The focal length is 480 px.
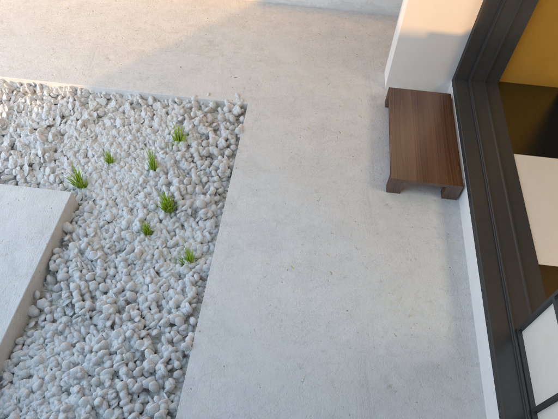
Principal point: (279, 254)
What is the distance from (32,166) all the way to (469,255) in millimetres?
2163

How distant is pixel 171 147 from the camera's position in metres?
2.54

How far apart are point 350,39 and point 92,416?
2688mm

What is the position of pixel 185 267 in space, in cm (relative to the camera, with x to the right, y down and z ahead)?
(-41, 6, 212)

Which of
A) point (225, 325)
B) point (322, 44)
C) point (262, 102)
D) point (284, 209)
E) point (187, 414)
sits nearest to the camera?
point (187, 414)

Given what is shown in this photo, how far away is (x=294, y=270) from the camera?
6.97 feet

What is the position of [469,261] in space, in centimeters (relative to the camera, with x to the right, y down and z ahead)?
(85, 3, 216)

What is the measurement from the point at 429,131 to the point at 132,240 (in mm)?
1602

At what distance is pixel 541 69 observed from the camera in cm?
264

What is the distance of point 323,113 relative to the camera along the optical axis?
8.91ft

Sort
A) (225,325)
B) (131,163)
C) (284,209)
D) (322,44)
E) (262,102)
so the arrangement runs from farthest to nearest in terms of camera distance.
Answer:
(322,44)
(262,102)
(131,163)
(284,209)
(225,325)

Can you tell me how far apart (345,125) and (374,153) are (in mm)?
254

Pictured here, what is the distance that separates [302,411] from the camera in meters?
1.78

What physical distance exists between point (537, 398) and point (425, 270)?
69 centimetres

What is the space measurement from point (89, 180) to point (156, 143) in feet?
1.32

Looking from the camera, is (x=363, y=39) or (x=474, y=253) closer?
(x=474, y=253)

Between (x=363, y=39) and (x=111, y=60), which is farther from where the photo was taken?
(x=363, y=39)

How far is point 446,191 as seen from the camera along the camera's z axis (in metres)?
2.35

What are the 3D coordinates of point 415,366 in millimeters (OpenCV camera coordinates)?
(538, 441, 1897)

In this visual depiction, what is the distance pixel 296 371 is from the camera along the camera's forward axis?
187 centimetres

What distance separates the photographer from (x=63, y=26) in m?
3.09

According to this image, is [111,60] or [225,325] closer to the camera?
[225,325]

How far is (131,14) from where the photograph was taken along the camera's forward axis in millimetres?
3193
